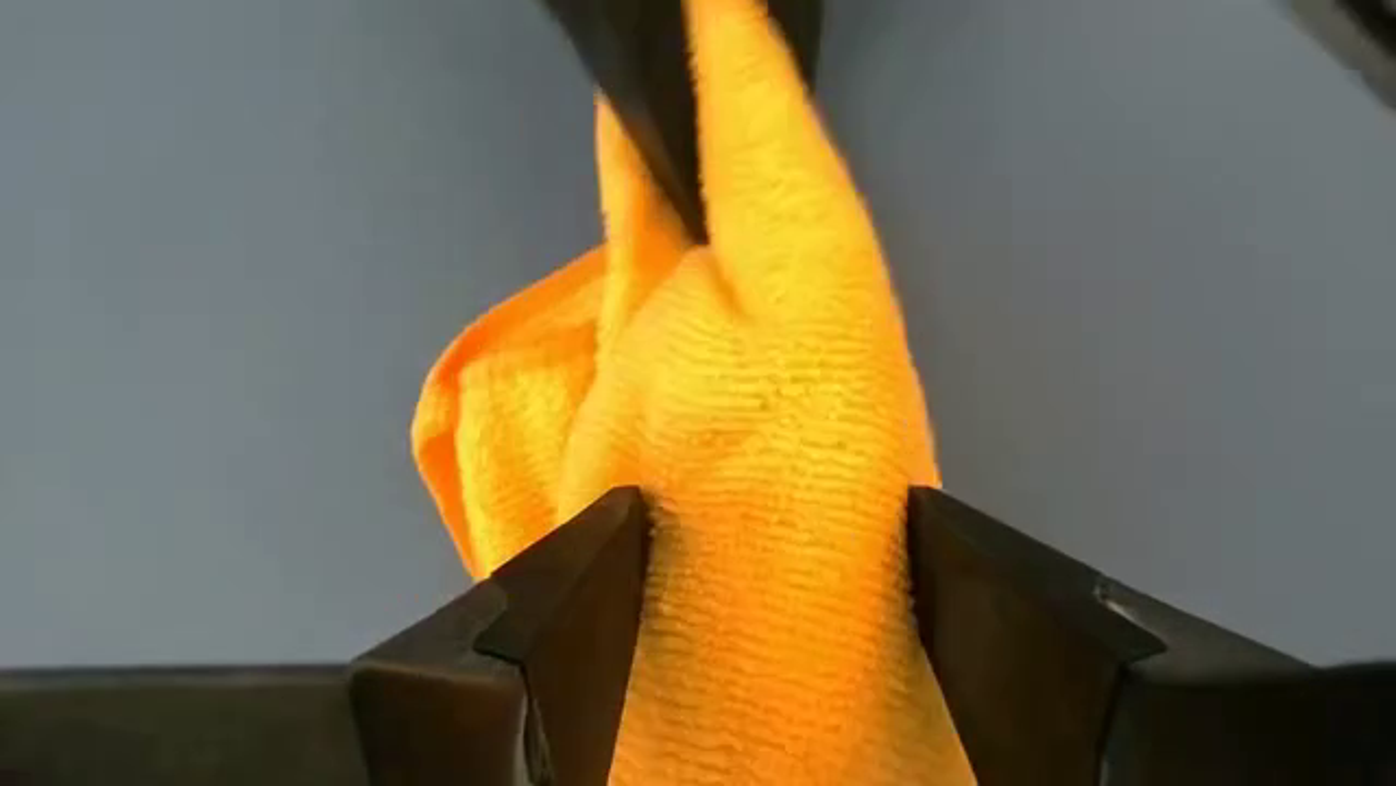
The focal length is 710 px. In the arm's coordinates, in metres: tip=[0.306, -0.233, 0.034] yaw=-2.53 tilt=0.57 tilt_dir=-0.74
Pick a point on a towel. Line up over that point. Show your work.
Towel: pixel (742, 457)
Spot straight below the gripper: (769, 522)
Gap right in the image ≈ -0.003 m
Gap up in the image ≈ 0.010 m
Image right, in the arm's axes = (cos(yaw), sin(yaw)) = (cos(-2.53), sin(-2.53)) = (-0.819, -0.574)
Image up, in the arm's axes = (-sin(yaw), cos(yaw)) = (0.574, -0.819)
Move = gap right * image right + gap up * image up = -0.003 * (-0.819, -0.574) + 0.010 * (0.574, -0.819) = (0.008, -0.006) m
New position = tip + move = (0.306, -0.233) + (0.008, -0.006) = (0.314, -0.239) m
Distance to move = sqrt(0.008^2 + (-0.006)^2) = 0.010 m
Lined up before moving (within 0.02 m)? 0.010 < 0.02, so yes
